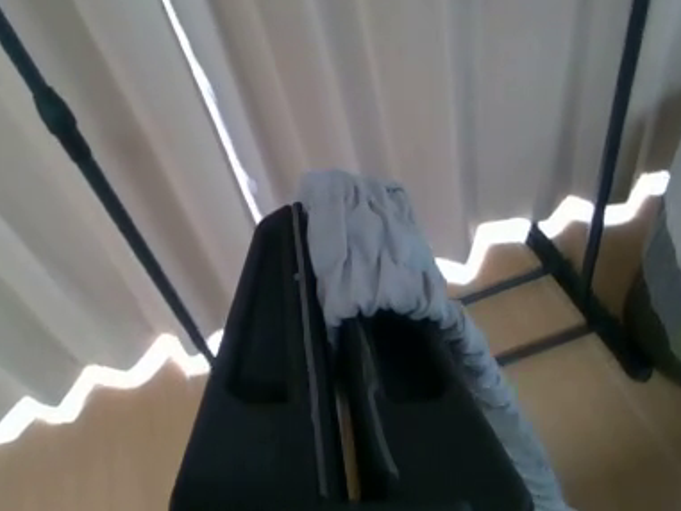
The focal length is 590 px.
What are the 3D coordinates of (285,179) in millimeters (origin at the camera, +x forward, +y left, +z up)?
(1044, 103, 138)

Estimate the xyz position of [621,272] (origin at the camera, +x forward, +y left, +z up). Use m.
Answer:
(1.293, -0.576, -0.034)

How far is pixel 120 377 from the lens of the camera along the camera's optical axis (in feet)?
4.456

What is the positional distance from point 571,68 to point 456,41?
0.256 meters

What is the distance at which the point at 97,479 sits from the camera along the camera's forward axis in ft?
4.041

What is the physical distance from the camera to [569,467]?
1095mm

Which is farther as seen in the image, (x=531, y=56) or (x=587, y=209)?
(x=587, y=209)

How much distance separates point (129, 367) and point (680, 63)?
1.287 metres

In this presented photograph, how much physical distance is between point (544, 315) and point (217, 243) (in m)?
0.698

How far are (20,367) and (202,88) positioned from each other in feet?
2.578

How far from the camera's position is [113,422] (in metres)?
1.309

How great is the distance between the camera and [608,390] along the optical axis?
1.166 metres

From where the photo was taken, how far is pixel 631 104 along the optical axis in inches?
46.19

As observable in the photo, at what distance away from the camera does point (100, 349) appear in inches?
48.89

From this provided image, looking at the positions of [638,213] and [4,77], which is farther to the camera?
[638,213]

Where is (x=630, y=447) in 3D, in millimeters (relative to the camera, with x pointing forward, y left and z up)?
(1099, -503, -338)

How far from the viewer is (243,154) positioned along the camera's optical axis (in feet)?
3.140

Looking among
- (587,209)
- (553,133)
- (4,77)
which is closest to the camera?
(4,77)

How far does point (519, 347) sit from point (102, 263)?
848mm

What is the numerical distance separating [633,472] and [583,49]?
0.734 metres

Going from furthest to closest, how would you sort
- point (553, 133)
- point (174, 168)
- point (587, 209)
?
point (587, 209) > point (553, 133) > point (174, 168)

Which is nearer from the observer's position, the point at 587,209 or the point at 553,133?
the point at 553,133

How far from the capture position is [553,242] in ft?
4.458
